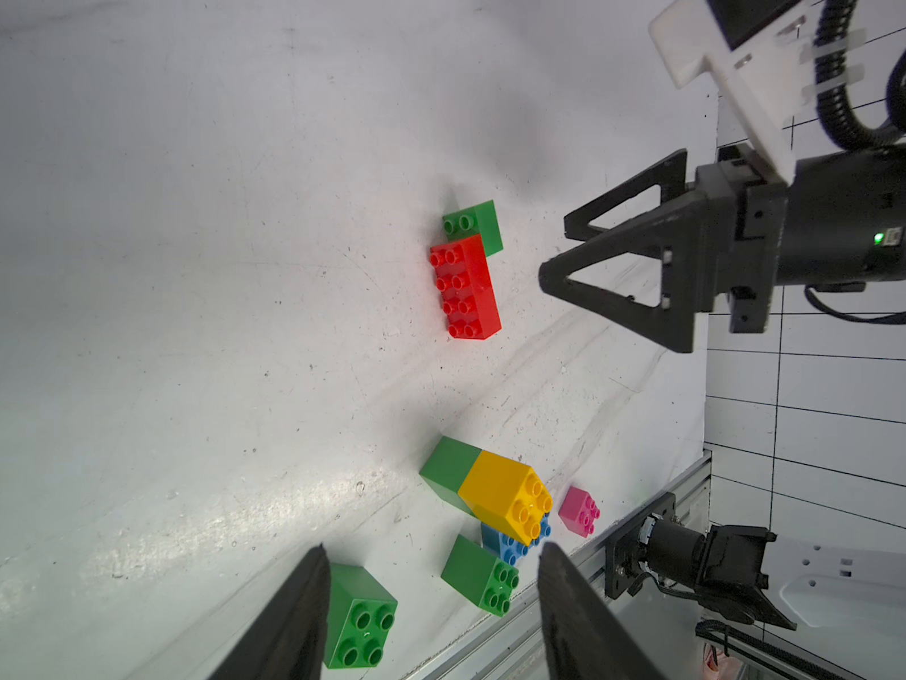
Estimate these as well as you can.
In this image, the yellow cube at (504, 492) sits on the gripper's right.
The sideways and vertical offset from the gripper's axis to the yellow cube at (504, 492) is 1.9in right and 3.2in down.
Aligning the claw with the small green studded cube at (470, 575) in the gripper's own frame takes 1.4in right and 6.6in down.
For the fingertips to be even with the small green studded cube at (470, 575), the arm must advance 4.3in.
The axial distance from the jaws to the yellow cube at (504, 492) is 3.8in.
